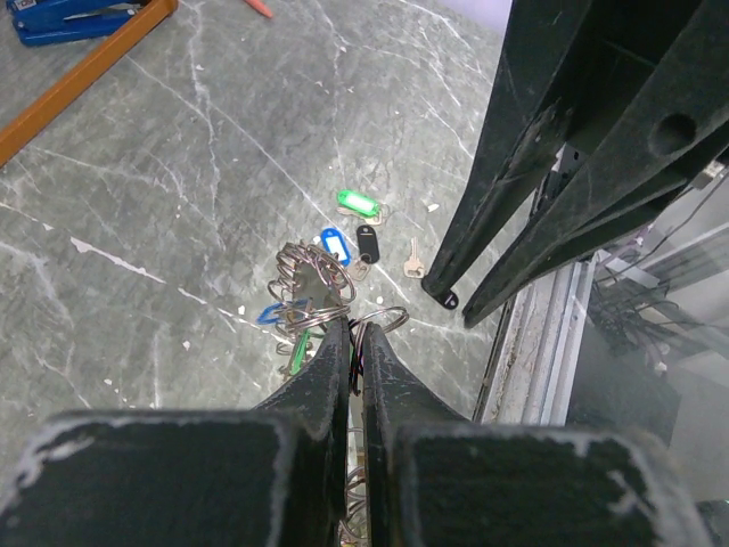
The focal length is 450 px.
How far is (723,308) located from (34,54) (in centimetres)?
117.4

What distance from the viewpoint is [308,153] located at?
1.736ft

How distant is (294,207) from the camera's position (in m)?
0.495

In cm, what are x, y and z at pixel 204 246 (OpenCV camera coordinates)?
(-16.2, -3.0, 45.3)

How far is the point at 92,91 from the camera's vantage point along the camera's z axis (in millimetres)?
492

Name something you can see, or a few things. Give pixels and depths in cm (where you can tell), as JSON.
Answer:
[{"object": "keyring", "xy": [310, 277]}, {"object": "keys", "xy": [367, 239], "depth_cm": 49.7}]

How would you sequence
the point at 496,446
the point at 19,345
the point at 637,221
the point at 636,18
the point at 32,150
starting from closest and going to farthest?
1. the point at 496,446
2. the point at 636,18
3. the point at 637,221
4. the point at 19,345
5. the point at 32,150

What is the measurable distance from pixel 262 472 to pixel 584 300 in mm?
575

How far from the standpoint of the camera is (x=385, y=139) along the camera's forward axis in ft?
1.853

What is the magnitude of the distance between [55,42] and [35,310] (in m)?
0.321

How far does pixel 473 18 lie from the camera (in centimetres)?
70.8

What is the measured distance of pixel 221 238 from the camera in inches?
18.15

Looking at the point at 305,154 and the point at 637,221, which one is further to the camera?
the point at 305,154

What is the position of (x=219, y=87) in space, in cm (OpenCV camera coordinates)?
(-17.4, -22.9, 53.7)

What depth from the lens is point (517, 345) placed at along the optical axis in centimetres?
49.5

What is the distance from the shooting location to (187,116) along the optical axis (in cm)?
50.9

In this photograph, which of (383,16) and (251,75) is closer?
(251,75)

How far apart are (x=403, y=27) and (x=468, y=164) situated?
249 mm
